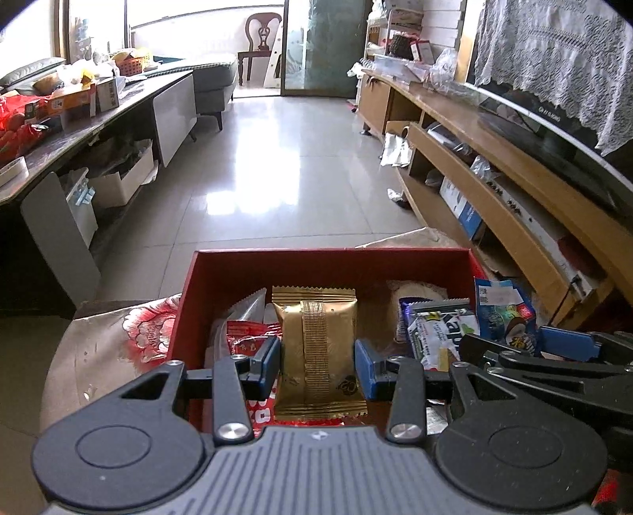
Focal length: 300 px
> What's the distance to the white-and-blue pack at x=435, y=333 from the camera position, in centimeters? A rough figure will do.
19 centimeters
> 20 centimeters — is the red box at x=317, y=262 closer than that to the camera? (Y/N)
N
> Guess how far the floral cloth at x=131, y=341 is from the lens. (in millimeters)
248 millimeters
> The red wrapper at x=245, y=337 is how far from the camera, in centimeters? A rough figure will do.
20 centimeters
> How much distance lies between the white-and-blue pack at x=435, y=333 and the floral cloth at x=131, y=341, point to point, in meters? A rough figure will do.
0.28 meters
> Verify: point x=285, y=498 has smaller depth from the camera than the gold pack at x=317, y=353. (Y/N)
Y
